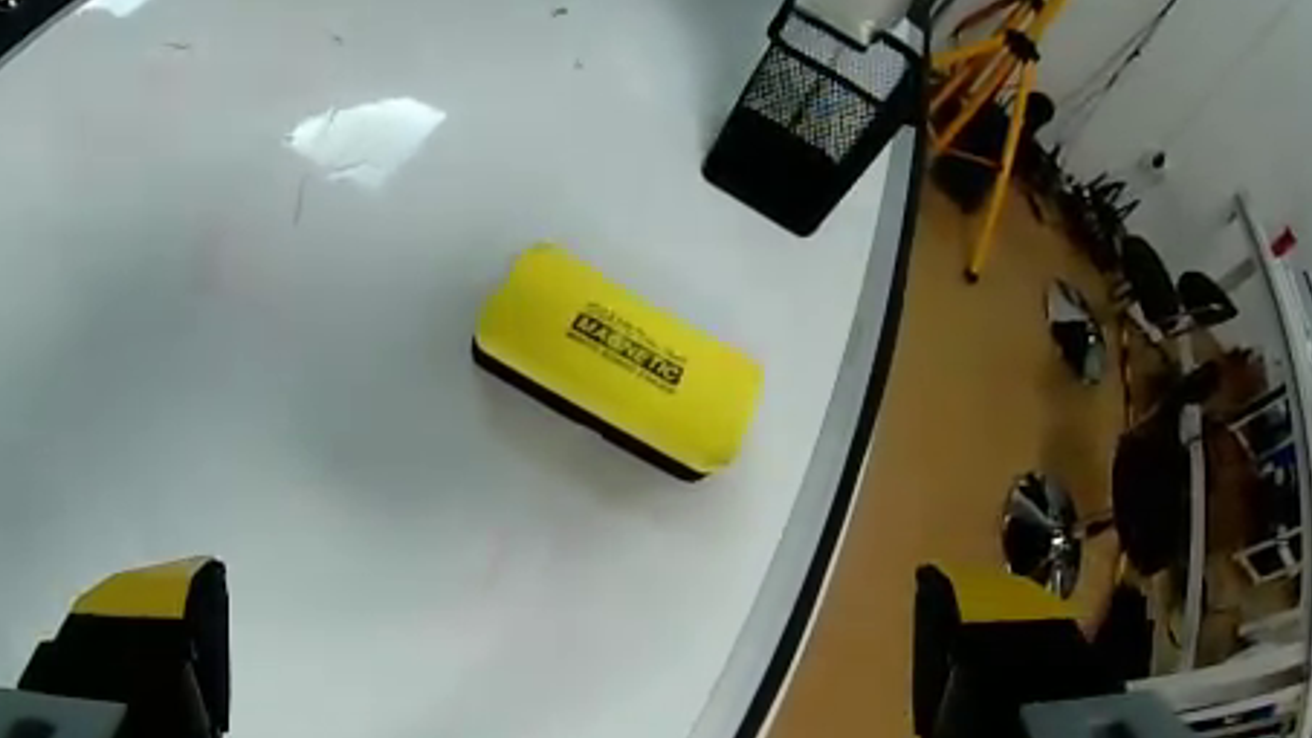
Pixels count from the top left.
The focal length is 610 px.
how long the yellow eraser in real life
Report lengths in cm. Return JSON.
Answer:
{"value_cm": 11}
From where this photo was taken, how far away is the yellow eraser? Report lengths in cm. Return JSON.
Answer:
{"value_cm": 23}
